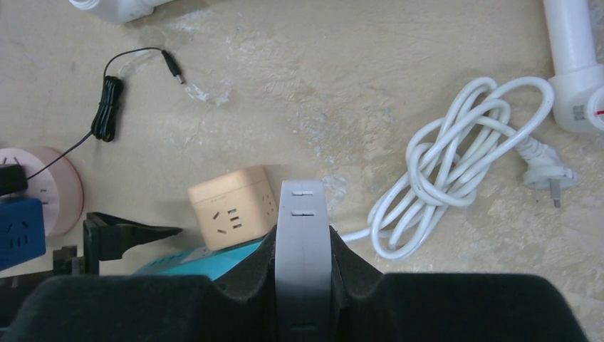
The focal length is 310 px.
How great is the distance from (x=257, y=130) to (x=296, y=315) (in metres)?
0.227

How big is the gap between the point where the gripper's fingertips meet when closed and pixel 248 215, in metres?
0.109

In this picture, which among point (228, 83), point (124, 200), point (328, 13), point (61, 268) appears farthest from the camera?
point (124, 200)

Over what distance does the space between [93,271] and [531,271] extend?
0.352m

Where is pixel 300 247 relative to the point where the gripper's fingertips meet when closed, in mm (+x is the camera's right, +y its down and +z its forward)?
(0, -4, -52)

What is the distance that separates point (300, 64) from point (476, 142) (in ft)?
0.543

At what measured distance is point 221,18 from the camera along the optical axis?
0.288 metres

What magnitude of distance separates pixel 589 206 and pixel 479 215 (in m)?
0.089

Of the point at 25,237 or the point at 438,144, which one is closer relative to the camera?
the point at 438,144

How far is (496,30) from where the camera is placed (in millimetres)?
256

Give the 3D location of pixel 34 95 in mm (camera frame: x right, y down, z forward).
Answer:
(-292, -86, 326)

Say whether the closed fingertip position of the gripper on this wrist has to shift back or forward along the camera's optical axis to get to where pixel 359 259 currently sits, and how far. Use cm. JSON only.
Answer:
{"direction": "back", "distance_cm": 5.3}

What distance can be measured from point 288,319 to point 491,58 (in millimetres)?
273

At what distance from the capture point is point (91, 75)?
1.030 feet

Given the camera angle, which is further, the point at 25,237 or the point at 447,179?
the point at 25,237

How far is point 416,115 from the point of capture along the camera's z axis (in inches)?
10.78

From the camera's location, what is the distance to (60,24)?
0.312 m

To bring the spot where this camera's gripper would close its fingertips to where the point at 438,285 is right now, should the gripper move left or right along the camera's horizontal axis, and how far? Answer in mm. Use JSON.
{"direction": "right", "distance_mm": 16}

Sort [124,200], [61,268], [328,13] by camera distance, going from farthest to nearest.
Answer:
[124,200], [328,13], [61,268]

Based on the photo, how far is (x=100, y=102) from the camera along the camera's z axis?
1.004 feet

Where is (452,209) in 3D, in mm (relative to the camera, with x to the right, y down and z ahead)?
(131, 31, 279)

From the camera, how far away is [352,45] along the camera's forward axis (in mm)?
274

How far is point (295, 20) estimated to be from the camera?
279 mm

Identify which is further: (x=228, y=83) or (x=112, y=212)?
(x=112, y=212)

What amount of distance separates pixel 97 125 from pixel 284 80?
194 mm

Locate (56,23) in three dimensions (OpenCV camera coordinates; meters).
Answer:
(-0.257, -0.156, 0.312)

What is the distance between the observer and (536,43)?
0.829 ft
